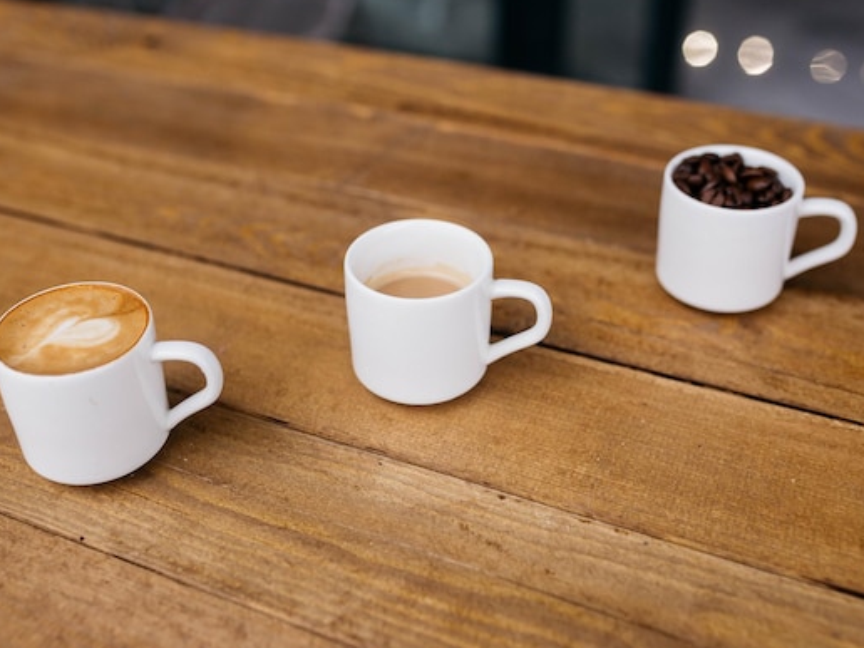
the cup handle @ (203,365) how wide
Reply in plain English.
The cup handle @ (203,365): about 2.8 centimetres.
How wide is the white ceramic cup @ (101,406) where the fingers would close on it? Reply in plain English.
That'd be about 8.5 centimetres.
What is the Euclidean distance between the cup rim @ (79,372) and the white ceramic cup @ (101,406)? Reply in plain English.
Straight line: 1.7 centimetres.
